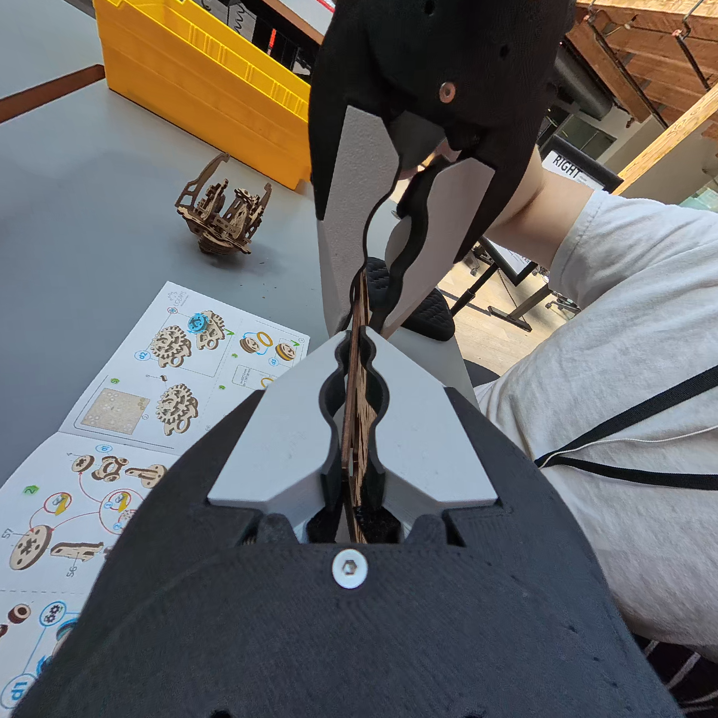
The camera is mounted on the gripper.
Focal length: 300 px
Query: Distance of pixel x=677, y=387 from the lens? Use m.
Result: 0.290
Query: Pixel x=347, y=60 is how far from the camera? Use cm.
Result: 10.3
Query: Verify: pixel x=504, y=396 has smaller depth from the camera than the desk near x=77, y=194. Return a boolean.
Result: false
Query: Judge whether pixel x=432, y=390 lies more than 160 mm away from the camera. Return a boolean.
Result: false
